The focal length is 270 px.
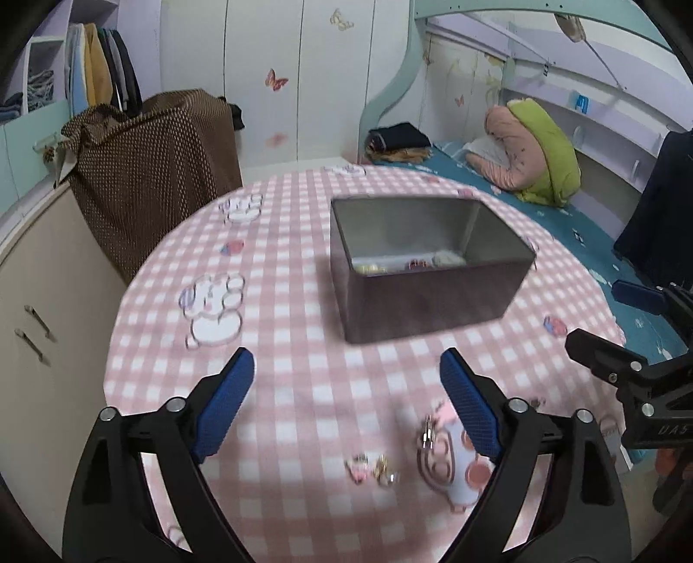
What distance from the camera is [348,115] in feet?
4.403

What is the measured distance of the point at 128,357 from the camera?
0.155 m

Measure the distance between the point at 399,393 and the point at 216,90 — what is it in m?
1.510

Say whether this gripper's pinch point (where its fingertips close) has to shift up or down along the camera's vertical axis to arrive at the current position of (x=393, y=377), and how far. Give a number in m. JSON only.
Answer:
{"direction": "down", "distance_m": 0.031}

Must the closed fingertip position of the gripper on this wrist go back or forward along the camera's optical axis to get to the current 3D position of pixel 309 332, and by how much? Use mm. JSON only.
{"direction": "forward", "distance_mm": 61}

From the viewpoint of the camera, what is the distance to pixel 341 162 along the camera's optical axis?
1406 millimetres

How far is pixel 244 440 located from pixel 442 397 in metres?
0.128

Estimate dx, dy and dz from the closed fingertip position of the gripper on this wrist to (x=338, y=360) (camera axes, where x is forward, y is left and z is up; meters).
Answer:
(0.044, 0.005, -0.021)

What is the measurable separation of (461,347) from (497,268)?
0.066m

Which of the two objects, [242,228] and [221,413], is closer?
[221,413]

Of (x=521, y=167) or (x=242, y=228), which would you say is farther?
(x=521, y=167)

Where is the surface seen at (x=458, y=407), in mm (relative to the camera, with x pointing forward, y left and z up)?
(88, -43, -50)

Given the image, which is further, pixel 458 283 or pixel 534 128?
pixel 534 128

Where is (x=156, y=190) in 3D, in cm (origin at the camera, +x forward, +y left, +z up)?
(58.9, 54.5, 25.2)

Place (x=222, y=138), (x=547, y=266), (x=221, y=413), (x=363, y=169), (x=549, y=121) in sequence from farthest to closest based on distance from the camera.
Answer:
(x=549, y=121) > (x=222, y=138) > (x=363, y=169) > (x=547, y=266) > (x=221, y=413)

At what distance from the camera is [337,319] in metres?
0.202

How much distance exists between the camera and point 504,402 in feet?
0.226

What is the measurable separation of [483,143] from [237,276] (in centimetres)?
159.8

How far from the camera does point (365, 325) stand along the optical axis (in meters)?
0.169

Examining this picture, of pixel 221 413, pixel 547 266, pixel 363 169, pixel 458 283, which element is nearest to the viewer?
pixel 221 413

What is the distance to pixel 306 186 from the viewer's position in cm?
38.4

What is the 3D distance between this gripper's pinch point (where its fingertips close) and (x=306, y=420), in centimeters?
5.7

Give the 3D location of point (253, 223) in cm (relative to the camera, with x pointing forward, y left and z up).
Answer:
(30.2, 11.2, 6.6)

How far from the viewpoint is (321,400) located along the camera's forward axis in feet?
0.501

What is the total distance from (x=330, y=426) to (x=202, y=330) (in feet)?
0.402

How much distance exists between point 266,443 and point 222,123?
0.998 meters

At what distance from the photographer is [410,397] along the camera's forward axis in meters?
0.155
